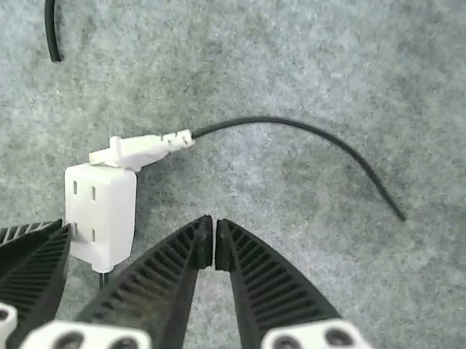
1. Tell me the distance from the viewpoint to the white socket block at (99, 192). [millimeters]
Around 153 millimeters.
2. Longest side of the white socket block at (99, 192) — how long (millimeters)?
I make the white socket block at (99, 192) about 53 millimeters.
